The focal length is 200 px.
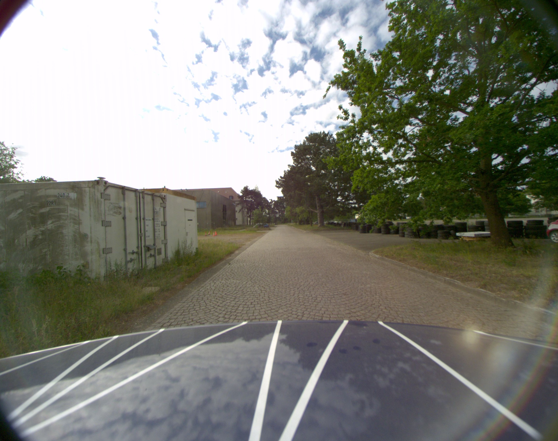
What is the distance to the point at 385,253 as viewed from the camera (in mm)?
8672

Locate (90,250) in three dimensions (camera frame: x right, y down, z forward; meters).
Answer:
(-4.28, 0.63, 4.42)

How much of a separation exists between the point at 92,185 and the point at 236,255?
652 cm

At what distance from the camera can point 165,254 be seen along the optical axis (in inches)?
269

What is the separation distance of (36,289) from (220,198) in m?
54.3

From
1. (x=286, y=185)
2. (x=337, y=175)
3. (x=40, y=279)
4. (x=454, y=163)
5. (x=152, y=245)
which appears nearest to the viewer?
(x=40, y=279)

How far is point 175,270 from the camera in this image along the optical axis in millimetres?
5671

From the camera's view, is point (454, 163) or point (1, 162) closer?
point (454, 163)

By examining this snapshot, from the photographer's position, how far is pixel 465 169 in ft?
22.3

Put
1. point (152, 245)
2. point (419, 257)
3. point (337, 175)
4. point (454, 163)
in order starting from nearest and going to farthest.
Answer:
point (152, 245), point (419, 257), point (454, 163), point (337, 175)

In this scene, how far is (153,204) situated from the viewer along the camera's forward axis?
638 cm

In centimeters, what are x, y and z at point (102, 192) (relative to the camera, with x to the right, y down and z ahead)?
(-411, -70, 452)

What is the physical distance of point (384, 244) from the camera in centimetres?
1275

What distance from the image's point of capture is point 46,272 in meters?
4.44

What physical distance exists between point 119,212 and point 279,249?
7925 mm

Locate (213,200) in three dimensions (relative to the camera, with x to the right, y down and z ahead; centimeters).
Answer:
(-1717, -566, 5016)

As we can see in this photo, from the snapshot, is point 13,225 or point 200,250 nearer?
point 13,225

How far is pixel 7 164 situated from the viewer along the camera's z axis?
10.1 m

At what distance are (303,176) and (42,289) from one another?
101 feet

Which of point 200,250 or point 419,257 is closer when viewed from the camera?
point 419,257

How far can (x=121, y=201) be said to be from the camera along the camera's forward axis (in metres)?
5.06

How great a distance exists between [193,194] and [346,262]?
159 ft

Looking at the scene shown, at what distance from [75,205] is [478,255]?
1151 cm
